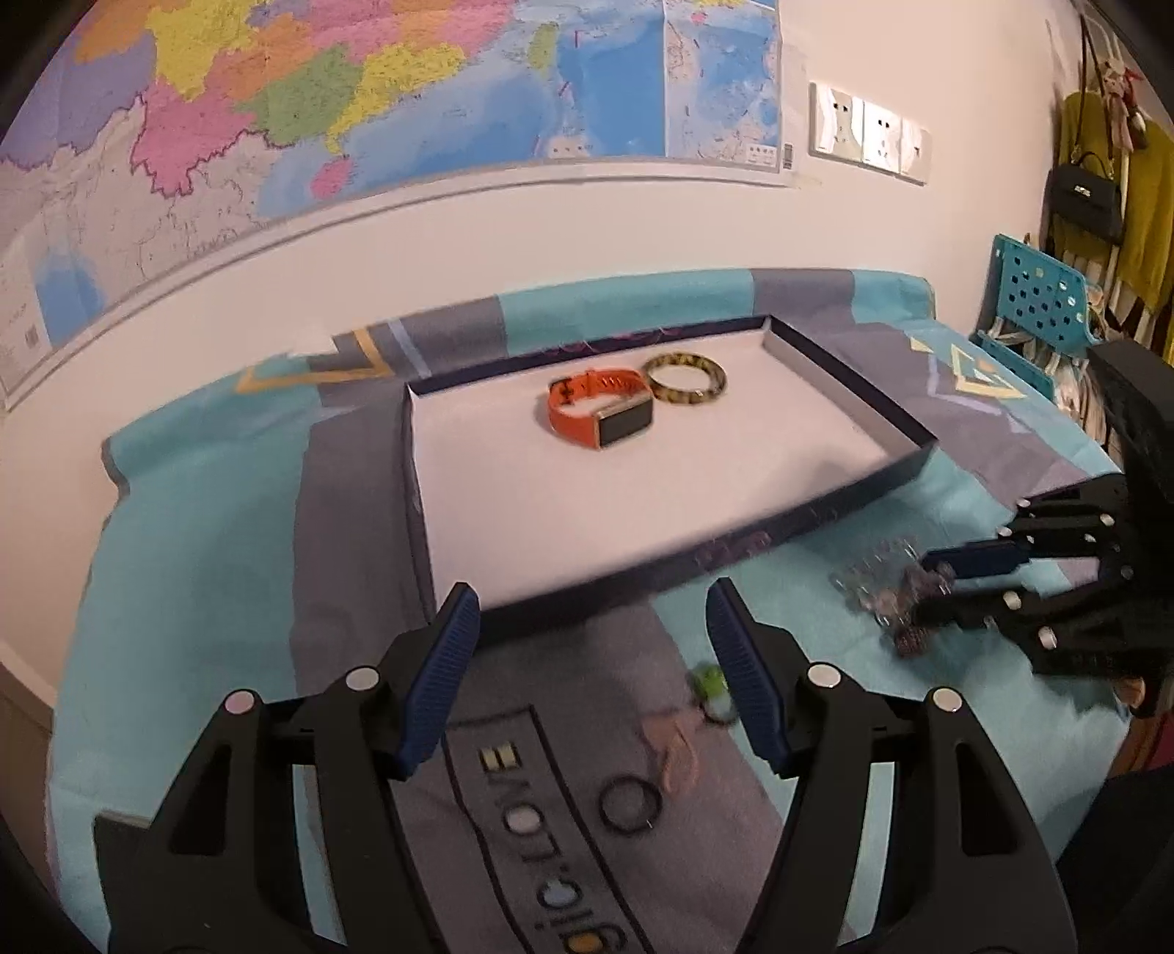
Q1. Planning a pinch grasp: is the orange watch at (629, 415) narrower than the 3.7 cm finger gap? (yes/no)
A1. No

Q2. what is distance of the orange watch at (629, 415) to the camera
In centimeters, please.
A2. Around 26.1 cm

